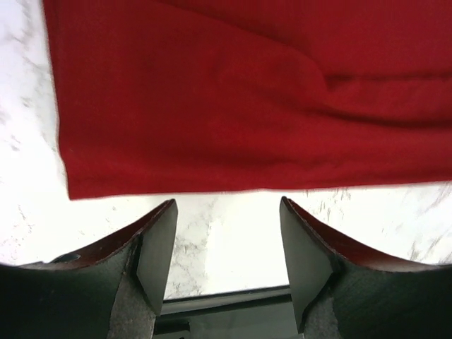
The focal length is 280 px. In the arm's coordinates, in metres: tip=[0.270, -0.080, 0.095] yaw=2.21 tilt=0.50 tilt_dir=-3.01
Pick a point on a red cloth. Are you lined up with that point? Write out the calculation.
Red cloth: at (186, 95)
Going straight down, the gripper lands at: (201, 151)
Offset right in the image ≈ -0.009 m
Offset up in the image ≈ 0.044 m
Image right, in the arm's axes = (cos(yaw), sin(yaw)) = (cos(2.21), sin(2.21)) = (-0.597, 0.803)
Image up, in the arm's axes = (-sin(yaw), cos(yaw)) = (-0.803, -0.597)
Move = offset right × image right + offset up × image up = -0.009 × (-0.597, 0.803) + 0.044 × (-0.803, -0.597) = (-0.030, -0.033) m
Target = tip + move = (0.270, -0.080) + (-0.030, -0.033) = (0.240, -0.113) m
Distance to move = √((-0.030)² + (-0.033)²) = 0.045 m
Lined up (within 0.02 m)? 0.045 ≥ 0.02, so no
